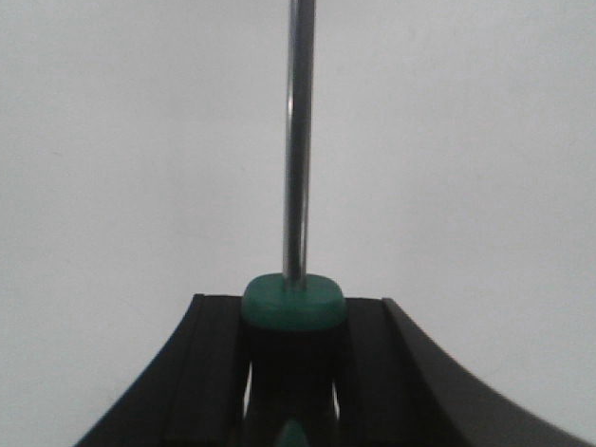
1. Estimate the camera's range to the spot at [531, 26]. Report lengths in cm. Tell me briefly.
Estimated at 21 cm.
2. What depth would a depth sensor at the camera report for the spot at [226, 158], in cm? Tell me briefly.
21 cm, roughly.
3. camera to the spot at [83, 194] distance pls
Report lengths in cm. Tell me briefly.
Somewhere near 21 cm.
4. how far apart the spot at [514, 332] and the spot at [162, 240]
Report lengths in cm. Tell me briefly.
approx 16 cm
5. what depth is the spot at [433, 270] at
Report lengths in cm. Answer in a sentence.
It's about 22 cm away.
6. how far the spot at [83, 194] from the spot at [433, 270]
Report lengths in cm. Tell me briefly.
Somewhere around 16 cm.
